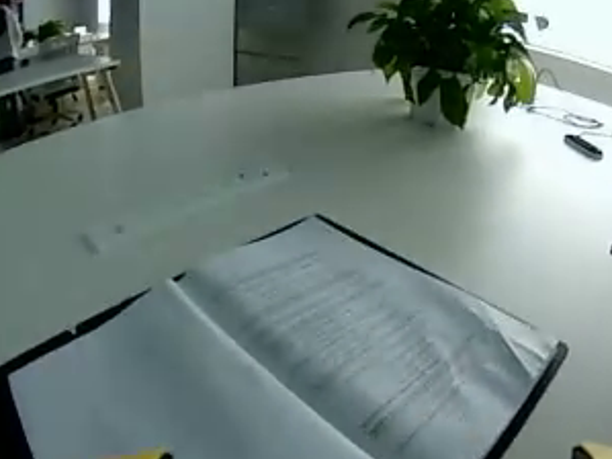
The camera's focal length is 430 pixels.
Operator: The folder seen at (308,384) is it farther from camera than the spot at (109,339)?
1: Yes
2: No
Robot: 2
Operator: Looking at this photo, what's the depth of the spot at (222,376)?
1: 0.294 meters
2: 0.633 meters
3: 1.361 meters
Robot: 1
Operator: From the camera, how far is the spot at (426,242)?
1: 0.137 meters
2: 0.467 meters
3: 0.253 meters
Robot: 2
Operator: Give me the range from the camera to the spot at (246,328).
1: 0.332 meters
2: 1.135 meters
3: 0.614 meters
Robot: 1
